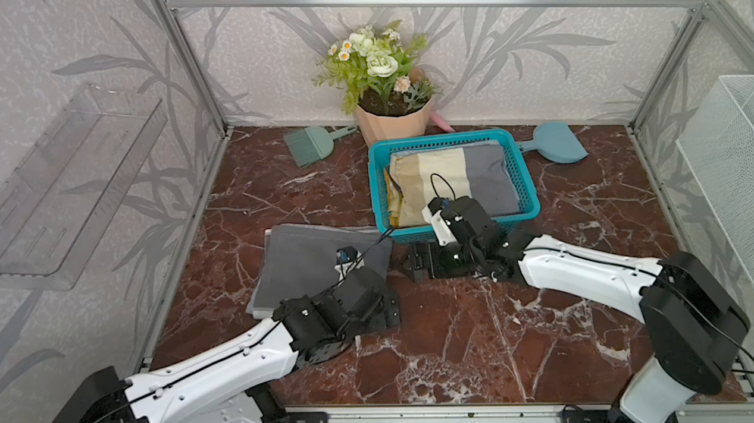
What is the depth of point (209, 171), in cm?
119.1
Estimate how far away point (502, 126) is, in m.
1.22
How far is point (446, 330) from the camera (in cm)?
87.4
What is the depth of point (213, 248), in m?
0.99
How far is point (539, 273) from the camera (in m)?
0.59
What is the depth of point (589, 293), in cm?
54.6
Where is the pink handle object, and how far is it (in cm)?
(435, 117), 123.5 cm
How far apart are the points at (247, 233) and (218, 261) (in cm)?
8.4
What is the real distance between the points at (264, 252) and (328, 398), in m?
0.34
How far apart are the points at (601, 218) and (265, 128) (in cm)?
91.4
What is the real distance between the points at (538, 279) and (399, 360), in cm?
37.9
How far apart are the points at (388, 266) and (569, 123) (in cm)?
66.6
